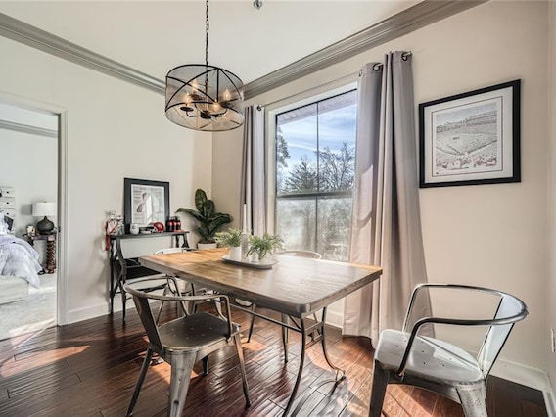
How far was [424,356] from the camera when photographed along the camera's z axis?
1302mm

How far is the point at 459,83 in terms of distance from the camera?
2.13 metres

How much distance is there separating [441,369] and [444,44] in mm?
2377

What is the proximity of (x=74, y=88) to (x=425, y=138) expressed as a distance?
11.7ft

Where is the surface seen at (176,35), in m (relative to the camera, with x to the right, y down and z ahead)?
(-1.01, -1.72, 2.61)

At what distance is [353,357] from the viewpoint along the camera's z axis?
7.14 feet

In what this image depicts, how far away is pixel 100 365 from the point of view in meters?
2.01

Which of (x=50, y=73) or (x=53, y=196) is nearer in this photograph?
(x=50, y=73)

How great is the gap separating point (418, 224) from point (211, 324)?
1.81m

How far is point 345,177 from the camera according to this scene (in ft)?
9.58

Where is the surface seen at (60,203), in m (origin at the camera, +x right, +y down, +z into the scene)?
(-2.32, -0.06, 2.78)

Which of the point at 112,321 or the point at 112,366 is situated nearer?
the point at 112,366

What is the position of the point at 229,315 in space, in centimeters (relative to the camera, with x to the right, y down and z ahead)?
(-27, 59, 147)

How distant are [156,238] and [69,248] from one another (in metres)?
0.96

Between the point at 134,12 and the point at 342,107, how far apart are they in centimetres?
217

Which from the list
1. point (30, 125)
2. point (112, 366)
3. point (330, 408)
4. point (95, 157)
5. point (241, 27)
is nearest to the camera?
point (330, 408)

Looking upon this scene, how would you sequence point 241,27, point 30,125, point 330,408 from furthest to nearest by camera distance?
1. point 30,125
2. point 241,27
3. point 330,408

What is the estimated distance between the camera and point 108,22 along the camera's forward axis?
2405mm

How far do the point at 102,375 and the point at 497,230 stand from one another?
10.0 ft

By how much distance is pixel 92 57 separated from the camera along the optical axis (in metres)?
2.86

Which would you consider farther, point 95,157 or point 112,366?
point 95,157

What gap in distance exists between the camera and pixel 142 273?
3.21 metres

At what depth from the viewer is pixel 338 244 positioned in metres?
2.94
